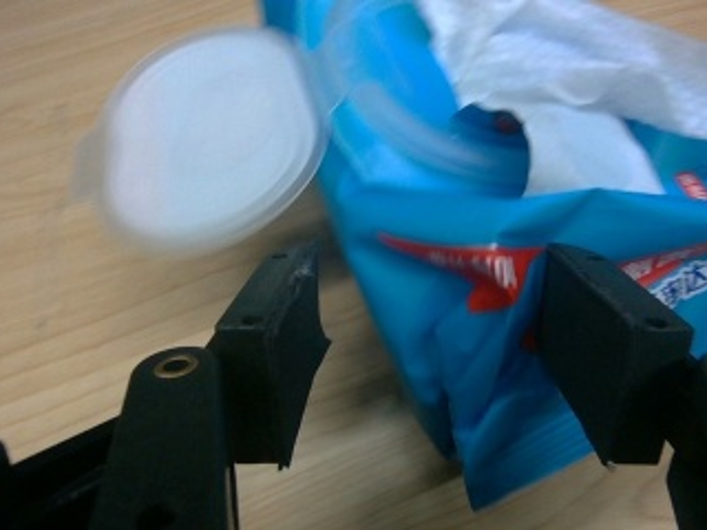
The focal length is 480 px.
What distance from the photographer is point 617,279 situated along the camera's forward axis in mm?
82

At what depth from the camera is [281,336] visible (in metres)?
0.08

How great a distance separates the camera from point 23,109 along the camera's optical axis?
0.29m

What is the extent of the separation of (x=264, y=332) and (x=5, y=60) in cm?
36.9

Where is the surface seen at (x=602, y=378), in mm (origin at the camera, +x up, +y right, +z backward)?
(-19, 41, -77)

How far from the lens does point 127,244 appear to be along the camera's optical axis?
0.22 meters

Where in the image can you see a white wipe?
(582, 67)

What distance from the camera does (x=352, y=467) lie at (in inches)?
5.71

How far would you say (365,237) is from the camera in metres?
0.12

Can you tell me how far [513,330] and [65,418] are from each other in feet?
0.52

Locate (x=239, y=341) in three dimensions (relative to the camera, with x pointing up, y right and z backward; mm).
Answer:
(-12, -17, -74)

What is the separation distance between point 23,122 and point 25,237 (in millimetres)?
96

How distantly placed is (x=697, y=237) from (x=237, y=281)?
0.15 meters

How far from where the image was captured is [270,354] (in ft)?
0.24

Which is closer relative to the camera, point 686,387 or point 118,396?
point 686,387

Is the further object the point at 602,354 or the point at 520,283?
the point at 520,283

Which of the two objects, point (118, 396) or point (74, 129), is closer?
point (118, 396)

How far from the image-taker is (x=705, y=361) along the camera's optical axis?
0.212 feet
